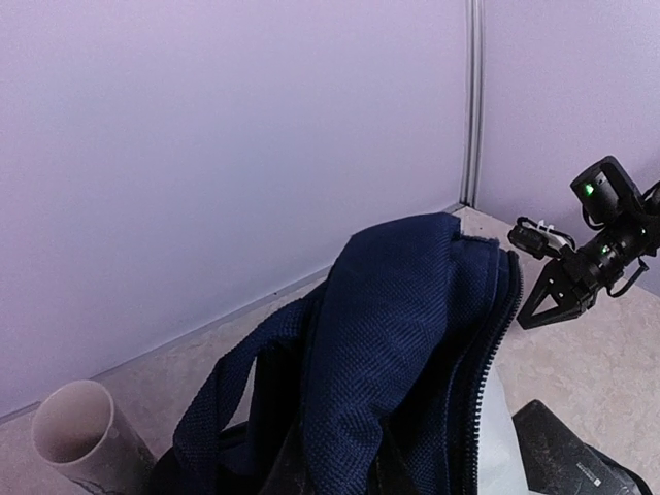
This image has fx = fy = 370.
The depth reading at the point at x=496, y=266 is 9.6 cm.
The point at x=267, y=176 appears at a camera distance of 51.9 cm.
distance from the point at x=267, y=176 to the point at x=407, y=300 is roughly 45.9 cm
